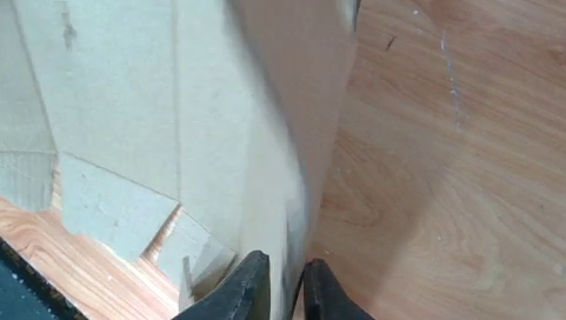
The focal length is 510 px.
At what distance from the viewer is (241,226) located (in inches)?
10.93

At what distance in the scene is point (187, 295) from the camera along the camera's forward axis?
29.8 centimetres

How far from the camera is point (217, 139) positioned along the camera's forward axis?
0.905ft

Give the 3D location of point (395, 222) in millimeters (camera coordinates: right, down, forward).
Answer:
(53, 30, 232)

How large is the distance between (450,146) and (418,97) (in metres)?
0.03

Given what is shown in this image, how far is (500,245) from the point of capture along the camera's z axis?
0.681 feet

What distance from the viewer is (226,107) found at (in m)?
0.27

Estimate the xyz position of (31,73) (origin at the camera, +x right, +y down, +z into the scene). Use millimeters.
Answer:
(-142, -48, 295)

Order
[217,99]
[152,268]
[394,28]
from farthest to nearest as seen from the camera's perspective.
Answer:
[152,268]
[217,99]
[394,28]

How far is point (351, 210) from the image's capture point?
24.3cm

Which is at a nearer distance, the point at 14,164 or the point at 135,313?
the point at 135,313

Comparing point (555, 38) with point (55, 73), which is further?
point (55, 73)

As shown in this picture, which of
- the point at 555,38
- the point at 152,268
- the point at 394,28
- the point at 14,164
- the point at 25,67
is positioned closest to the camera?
the point at 555,38

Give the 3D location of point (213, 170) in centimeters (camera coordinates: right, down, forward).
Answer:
(-3.8, 0.6, 28.2)

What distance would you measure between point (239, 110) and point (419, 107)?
91mm

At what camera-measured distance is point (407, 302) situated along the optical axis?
228 millimetres

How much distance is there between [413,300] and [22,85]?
247 mm

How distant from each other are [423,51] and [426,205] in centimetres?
6.9

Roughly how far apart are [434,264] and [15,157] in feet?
0.91

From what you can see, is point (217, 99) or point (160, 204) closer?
point (217, 99)

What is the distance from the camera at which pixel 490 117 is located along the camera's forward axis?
0.693 ft

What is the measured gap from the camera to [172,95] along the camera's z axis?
27.9 centimetres

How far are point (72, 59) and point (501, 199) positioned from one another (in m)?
0.23
